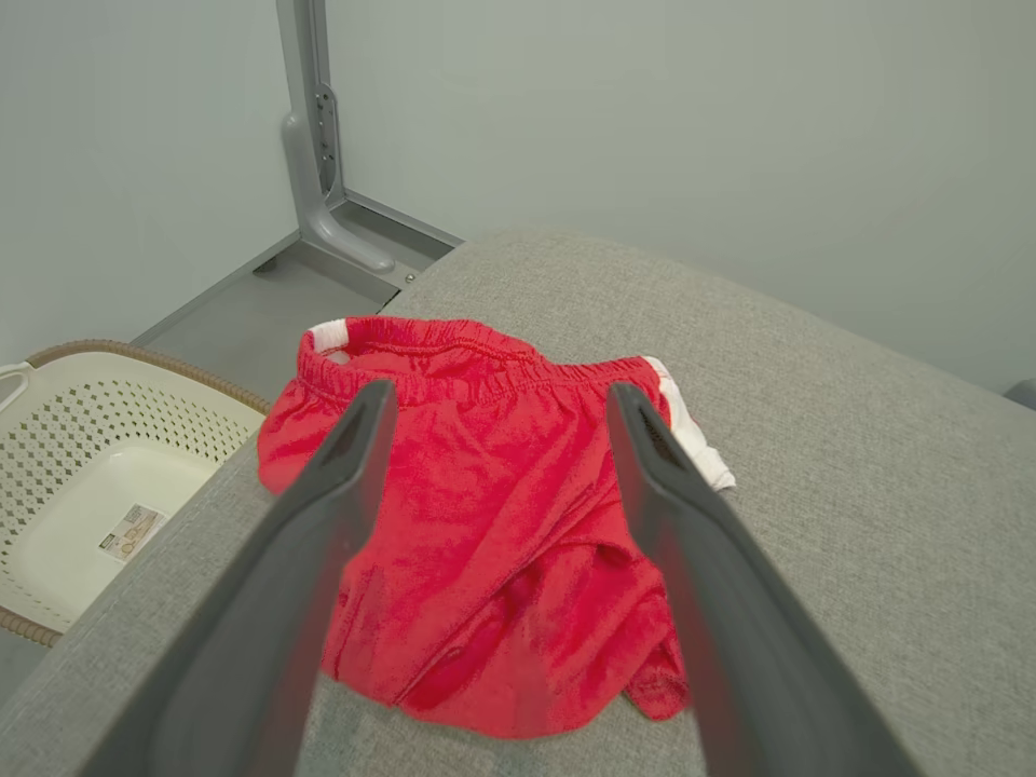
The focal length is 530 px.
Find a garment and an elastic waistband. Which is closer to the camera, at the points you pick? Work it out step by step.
Garment: pixel (503, 624), depth: about 16.7 cm
Elastic waistband: pixel (369, 332), depth: about 26.3 cm
Comparison: 16.7 < 26.3
Closer to the camera: garment
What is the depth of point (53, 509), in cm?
55.2
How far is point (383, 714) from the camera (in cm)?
17.5
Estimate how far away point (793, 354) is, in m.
0.313
